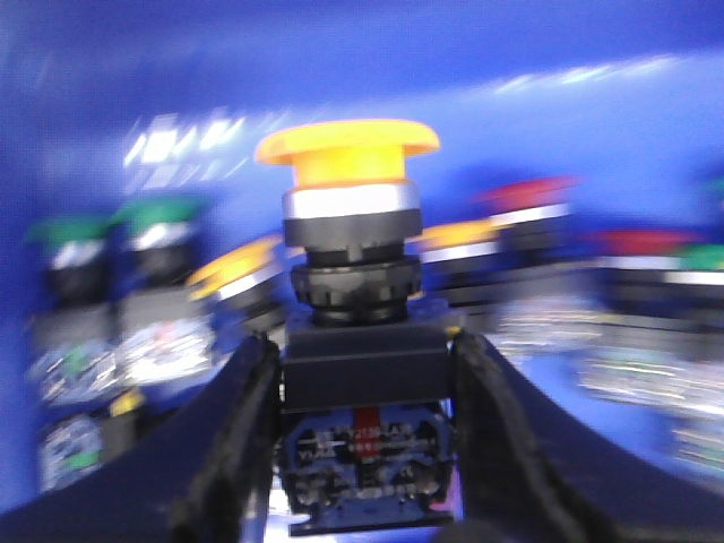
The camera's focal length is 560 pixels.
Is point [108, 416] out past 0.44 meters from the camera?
no
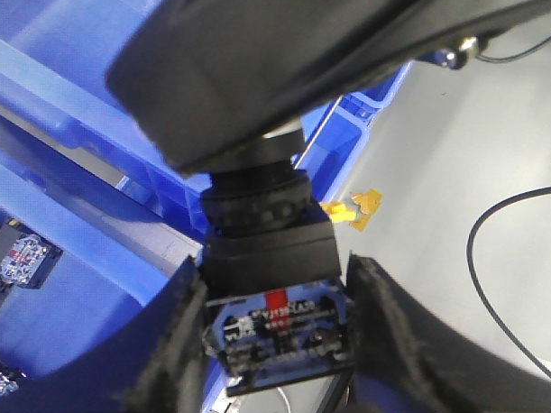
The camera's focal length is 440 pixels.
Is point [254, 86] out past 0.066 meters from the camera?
yes
